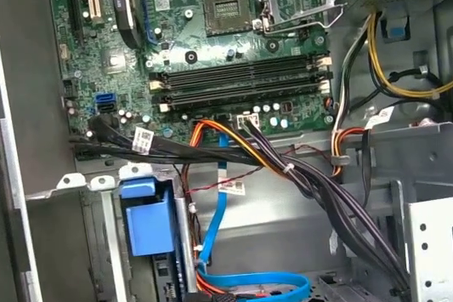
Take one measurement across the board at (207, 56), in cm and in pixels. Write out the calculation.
True size ≈ 21.1 cm
Edges: (59, 56), (291, 56)
Size in the image = 291 - 59 = 232 px
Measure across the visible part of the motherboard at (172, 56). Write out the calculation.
True size ≈ 24.1 cm
Edges: (59, 56), (328, 56)
Size in the image = 328 - 59 = 269 px
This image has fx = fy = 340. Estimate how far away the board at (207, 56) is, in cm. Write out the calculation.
Depth = focal length · true size / size in the image = 340 · 21.1 / 232 = 30.9 cm
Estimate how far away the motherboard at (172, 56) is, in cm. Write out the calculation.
Depth = focal length · true size / size in the image = 340 · 24.1 / 269 = 30.5 cm
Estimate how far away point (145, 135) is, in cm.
24.0
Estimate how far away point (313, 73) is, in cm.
30.6
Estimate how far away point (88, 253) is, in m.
0.326
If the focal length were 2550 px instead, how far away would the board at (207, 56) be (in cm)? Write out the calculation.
Depth = focal length · true size / size in the image = 2550 · 21.1 / 232 = 231.9 cm
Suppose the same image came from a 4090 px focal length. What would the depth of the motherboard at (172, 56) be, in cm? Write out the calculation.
Depth = focal length · true size / size in the image = 4090 · 24.1 / 269 = 366.4 cm
